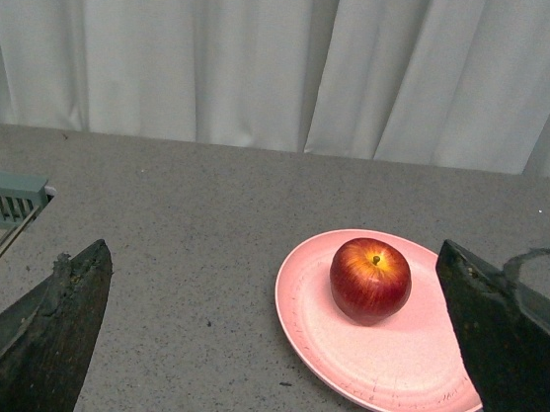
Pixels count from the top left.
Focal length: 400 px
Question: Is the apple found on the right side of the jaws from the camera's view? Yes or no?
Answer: Yes

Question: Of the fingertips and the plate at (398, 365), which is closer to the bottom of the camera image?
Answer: The plate at (398, 365)

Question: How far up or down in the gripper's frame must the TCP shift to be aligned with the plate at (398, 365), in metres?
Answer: 0.274m down

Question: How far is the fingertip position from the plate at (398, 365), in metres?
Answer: 0.348m

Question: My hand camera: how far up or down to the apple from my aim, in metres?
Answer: 0.198m down

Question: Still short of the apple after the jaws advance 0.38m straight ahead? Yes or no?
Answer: No

